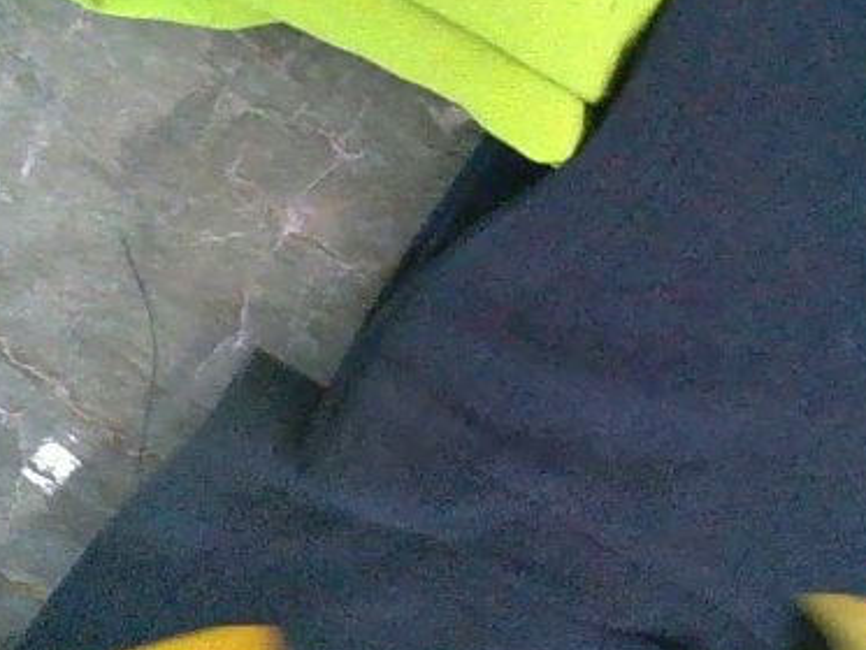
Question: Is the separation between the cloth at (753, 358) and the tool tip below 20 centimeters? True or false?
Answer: True.

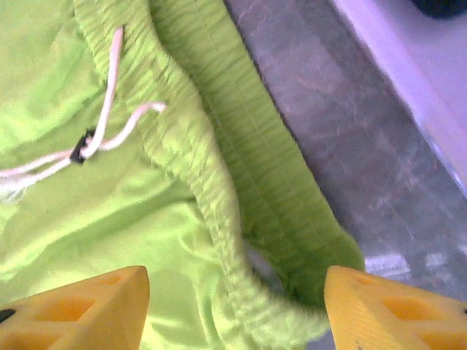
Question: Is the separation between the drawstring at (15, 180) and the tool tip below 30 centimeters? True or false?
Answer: True.

